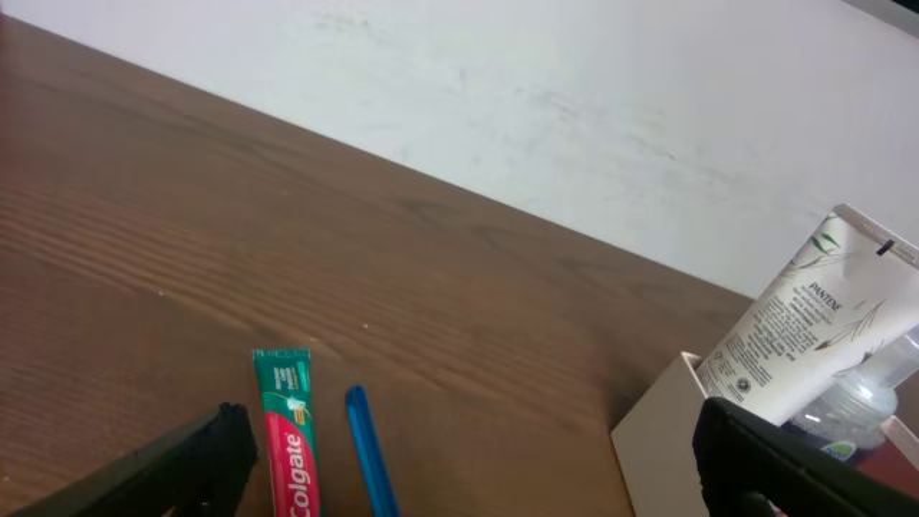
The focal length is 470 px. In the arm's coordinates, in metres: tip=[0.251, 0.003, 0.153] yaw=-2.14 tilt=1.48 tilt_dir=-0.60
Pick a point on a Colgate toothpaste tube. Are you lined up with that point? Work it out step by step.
Colgate toothpaste tube: at (282, 365)
Going straight down, the gripper lands: below the image
Gap right in the image ≈ -0.056 m
Gap up in the image ≈ 0.143 m
Image right, in the arm's axes = (cos(yaw), sin(yaw)) = (cos(-2.14), sin(-2.14)) = (-0.539, -0.842)
Image up, in the arm's axes = (-sin(yaw), cos(yaw)) = (0.842, -0.539)
Move = gap right × image right + gap up × image up = -0.056 × (-0.539, -0.842) + 0.143 × (0.842, -0.539) = (0.151, -0.030) m
Target = tip + move = (0.251, 0.003) + (0.151, -0.030) = (0.402, -0.027) m
Length of the move = √(0.151² + (-0.030)²) = 0.154 m
Lined up (within 0.02 m)? 0.154 ≥ 0.02, so no
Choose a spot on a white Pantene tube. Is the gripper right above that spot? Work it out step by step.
White Pantene tube: at (837, 306)
Going straight down, the gripper lands: below the image
Gap right in the image ≈ 0.207 m
Gap up in the image ≈ 0.130 m
Image right, in the arm's axes = (cos(yaw), sin(yaw)) = (cos(-2.14), sin(-2.14)) = (-0.539, -0.842)
Image up, in the arm's axes = (-sin(yaw), cos(yaw)) = (0.842, -0.539)
Move = gap right × image right + gap up × image up = 0.207 × (-0.539, -0.842) + 0.130 × (0.842, -0.539) = (-0.002, -0.244) m
Target = tip + move = (0.251, 0.003) + (-0.002, -0.244) = (0.249, -0.241) m
Length of the move = √((-0.002)² + (-0.244)²) = 0.244 m
Lined up (within 0.02 m)? 0.244 ≥ 0.02, so no
